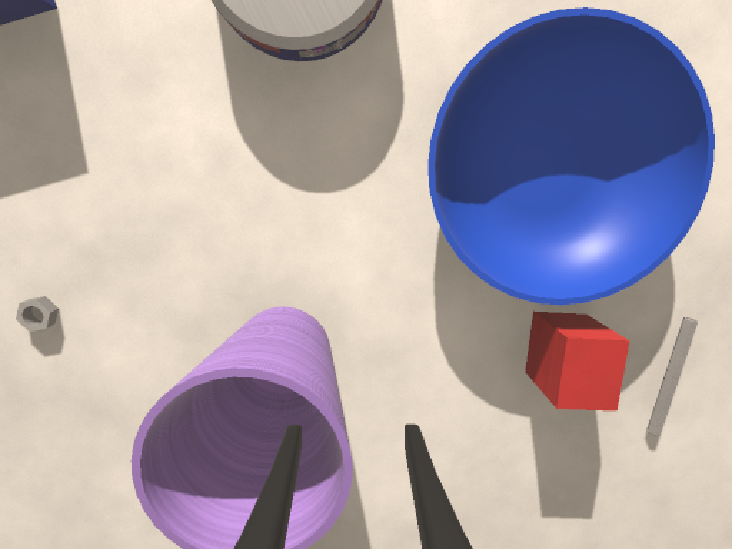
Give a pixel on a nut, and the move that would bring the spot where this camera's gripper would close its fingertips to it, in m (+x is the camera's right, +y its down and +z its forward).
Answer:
(30,319), offset (-0.176, -0.015, 0.147)

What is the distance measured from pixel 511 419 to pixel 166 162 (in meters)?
0.239

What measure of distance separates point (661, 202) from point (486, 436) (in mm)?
159

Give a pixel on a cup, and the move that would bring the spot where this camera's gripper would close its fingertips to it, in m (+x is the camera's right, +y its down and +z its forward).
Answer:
(240, 435), offset (-0.056, 0.037, 0.117)

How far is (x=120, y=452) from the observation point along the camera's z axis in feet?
0.964

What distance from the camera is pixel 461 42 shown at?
25.4 centimetres

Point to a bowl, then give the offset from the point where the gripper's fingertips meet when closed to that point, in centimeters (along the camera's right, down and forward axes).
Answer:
(571, 156), offset (11.0, -10.1, 14.0)

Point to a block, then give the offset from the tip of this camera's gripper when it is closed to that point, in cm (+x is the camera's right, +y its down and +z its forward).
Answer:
(576, 360), offset (10.4, 0.2, 11.9)

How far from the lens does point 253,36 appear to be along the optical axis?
0.221 metres

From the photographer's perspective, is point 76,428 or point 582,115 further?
point 76,428

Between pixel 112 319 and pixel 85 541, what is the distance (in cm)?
14.2

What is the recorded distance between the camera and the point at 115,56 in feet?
0.819

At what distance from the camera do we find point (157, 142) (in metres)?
0.259

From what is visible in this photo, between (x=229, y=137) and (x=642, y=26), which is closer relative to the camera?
(x=642, y=26)

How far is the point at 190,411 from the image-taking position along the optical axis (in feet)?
0.698

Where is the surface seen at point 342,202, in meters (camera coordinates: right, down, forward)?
(-0.012, -0.038, 0.269)

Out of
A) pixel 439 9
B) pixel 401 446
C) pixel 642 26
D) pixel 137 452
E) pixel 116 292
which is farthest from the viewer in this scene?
pixel 401 446

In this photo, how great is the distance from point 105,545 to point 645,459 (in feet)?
1.084

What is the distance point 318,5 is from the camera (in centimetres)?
21.6

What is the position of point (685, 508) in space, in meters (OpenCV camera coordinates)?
(0.198, 0.145, 0.315)

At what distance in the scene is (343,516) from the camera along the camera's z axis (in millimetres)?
308
